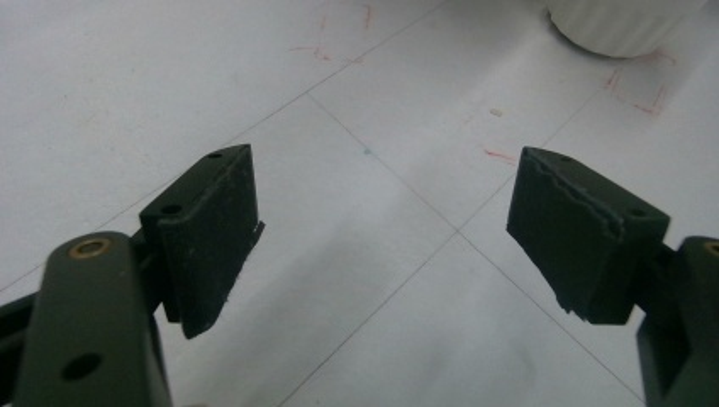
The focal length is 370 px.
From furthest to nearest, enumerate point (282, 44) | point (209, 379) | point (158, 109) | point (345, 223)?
point (282, 44) → point (158, 109) → point (345, 223) → point (209, 379)

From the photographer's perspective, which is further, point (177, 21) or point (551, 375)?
point (177, 21)

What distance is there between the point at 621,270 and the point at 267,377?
10.5 cm

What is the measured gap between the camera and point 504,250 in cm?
14.3

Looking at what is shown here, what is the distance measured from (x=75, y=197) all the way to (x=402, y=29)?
0.558 ft

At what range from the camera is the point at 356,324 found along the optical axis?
129 millimetres

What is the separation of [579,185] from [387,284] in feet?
0.267

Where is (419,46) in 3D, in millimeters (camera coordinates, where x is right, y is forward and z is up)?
(31, 190, 81)

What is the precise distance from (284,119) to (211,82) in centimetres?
4.2

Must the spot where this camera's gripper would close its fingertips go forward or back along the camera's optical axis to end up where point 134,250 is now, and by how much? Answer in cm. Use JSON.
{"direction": "back", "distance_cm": 3.2}

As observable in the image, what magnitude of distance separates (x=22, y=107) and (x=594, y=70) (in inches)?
10.72

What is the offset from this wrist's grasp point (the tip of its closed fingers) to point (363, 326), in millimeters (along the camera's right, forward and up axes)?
(-3, 21, -47)

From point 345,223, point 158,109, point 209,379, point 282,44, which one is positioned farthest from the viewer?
point 282,44

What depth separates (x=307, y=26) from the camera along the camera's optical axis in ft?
0.636

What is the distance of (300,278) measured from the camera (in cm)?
13.5

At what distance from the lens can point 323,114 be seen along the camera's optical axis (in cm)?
16.8

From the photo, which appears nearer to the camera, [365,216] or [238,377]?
[238,377]

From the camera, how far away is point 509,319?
0.431 feet

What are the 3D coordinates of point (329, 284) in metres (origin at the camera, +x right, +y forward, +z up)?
(-0.011, 0.134, -0.029)

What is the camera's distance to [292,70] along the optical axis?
17.9cm

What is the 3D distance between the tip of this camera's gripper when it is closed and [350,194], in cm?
4.4

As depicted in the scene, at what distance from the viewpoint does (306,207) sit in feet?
0.483

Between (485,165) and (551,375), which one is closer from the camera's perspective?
(551,375)

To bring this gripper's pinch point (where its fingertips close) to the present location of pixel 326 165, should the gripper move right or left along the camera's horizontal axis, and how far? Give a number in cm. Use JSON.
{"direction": "left", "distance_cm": 1.9}

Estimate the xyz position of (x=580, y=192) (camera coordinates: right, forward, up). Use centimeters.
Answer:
(4.0, 6.5, 0.2)

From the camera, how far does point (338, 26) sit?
0.195 m

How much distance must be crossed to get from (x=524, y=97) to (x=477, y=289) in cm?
10.0
